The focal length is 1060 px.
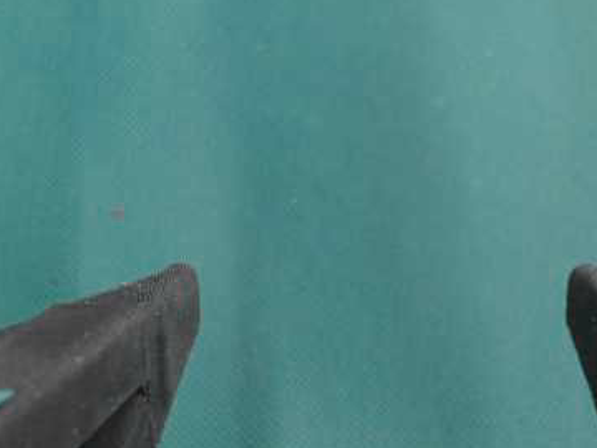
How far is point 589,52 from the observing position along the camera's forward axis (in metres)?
0.260

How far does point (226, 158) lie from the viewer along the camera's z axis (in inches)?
10.21

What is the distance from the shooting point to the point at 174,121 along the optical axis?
264mm

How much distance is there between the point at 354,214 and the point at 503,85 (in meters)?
0.050

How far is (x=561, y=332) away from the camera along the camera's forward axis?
238mm

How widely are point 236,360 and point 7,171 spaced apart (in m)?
0.075

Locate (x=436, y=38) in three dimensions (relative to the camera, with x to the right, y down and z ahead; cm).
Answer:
(3.5, -4.6, 26.5)

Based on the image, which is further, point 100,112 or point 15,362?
point 100,112

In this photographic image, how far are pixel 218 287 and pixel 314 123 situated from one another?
0.154ft

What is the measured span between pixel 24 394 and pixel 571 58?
0.187 metres

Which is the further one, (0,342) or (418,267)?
(418,267)

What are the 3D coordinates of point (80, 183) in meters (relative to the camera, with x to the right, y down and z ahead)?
(-0.053, -0.010, 0.261)

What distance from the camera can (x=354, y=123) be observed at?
259mm

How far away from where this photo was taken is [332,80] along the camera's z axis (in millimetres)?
264

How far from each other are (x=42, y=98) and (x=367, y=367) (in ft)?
0.349

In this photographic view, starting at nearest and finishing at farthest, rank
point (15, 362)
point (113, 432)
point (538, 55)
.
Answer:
point (15, 362)
point (113, 432)
point (538, 55)

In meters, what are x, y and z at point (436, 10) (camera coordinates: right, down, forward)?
(0.035, -0.054, 0.267)

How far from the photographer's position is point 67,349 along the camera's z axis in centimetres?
12.3

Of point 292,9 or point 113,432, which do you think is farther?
point 292,9

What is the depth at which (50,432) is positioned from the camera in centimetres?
11.6

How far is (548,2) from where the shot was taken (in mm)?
265

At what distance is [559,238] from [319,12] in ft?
0.274

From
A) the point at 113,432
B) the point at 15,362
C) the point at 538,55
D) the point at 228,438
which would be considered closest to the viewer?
the point at 15,362
